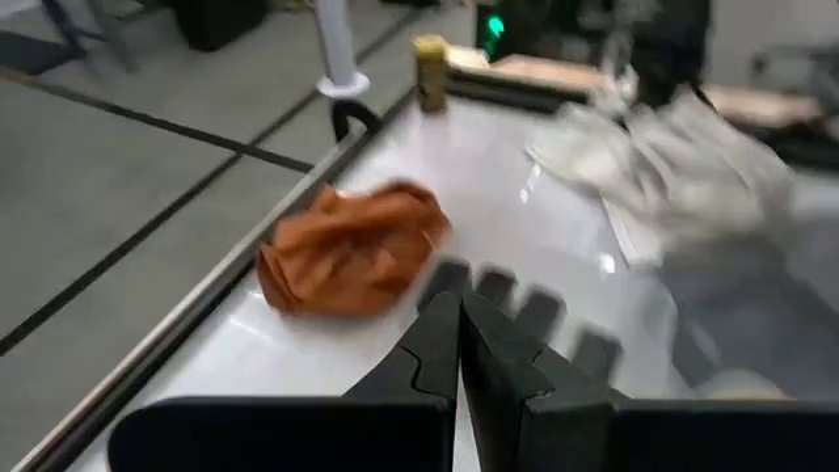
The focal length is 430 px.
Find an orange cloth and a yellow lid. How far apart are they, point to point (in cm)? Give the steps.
Orange cloth: pixel (338, 266), depth ≈ 42.4 cm
Yellow lid: pixel (429, 45), depth ≈ 62.3 cm
Offset across the image ≈ 32.7 cm
Depth offset = 62.3 − 42.4 = 19.9 cm
Distance = √(offset across the image² + depth offset²) = √(32.7² + 19.9²) = 38.3 cm
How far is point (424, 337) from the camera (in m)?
0.08
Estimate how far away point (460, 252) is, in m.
0.49
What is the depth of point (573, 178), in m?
0.55
